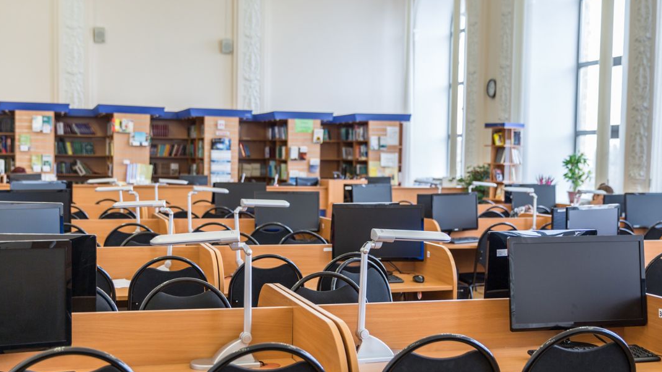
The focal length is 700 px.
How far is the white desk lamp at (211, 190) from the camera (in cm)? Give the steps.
Endpoints: (228, 189), (188, 232)
Physical span ≈ 39.7 cm
Span in pixels = √((228 - 188)² + (232 - 189)²) = 59 px
Depth = focal length · physical span / span in pixels = 700 · 39.7 / 59 = 471.0 cm
